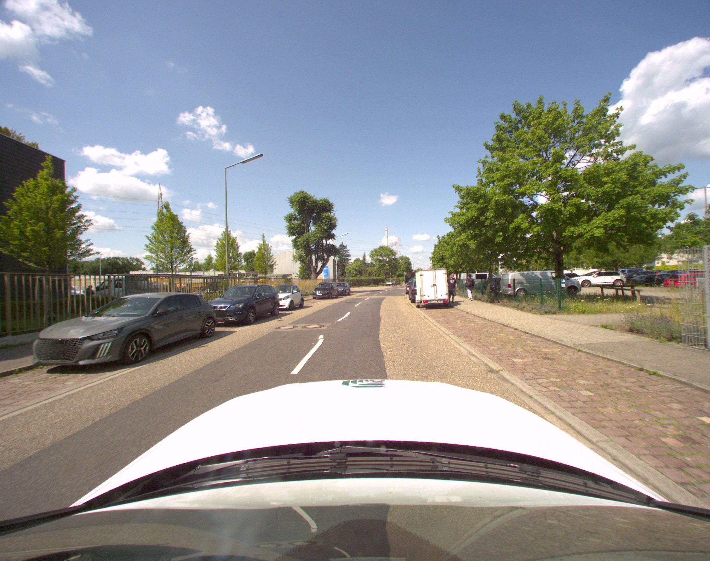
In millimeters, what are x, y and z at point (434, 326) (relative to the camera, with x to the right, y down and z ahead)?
(2569, 1591, 9103)

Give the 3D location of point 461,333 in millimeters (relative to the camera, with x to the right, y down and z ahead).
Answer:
(2930, 1553, 7668)

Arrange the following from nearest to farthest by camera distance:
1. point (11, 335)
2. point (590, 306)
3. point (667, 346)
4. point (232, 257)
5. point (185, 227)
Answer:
point (667, 346), point (11, 335), point (590, 306), point (185, 227), point (232, 257)

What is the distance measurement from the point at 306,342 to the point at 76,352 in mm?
4428

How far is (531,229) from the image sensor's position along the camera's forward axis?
462 inches

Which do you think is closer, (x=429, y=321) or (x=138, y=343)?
(x=138, y=343)

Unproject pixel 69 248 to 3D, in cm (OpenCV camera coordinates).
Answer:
(-995, -104, 912)

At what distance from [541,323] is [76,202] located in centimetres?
1630

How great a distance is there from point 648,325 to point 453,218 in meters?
9.88

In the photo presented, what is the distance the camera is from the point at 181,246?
13.8 meters

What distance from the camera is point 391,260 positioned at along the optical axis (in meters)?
79.1

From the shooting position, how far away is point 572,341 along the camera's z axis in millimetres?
5783

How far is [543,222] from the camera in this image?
11546 mm

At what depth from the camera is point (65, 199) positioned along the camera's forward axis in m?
8.98

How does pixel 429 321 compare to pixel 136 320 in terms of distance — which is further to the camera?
pixel 429 321

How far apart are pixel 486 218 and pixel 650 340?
840cm

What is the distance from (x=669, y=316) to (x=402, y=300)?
1531cm

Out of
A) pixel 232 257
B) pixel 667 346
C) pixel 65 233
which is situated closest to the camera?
pixel 667 346

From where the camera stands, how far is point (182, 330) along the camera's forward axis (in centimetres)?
709

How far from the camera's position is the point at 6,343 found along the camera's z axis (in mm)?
6822

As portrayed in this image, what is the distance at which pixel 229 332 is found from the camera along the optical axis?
8.99 meters

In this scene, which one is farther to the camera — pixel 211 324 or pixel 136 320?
pixel 211 324

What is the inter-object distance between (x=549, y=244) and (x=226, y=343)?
1666 cm
